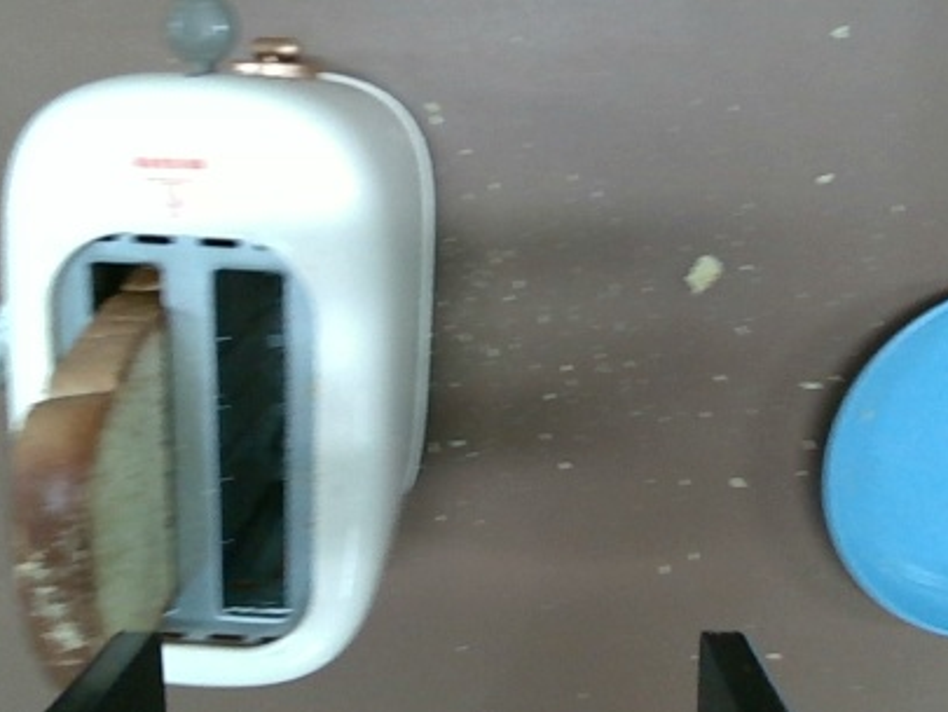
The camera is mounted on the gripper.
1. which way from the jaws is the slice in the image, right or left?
Left
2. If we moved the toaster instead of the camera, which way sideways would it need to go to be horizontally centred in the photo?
Right
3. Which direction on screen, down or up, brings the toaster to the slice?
Down
